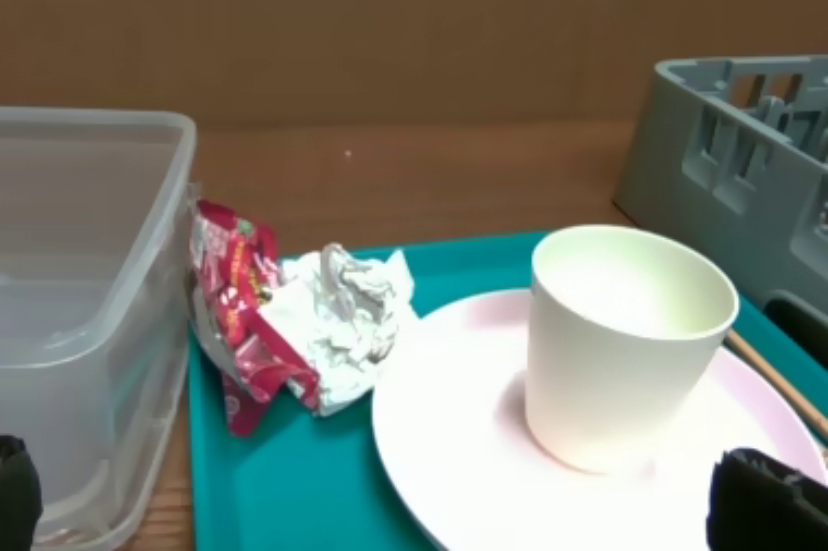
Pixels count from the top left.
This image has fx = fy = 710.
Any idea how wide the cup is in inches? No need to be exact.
3 inches
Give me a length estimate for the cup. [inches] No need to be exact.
4 inches
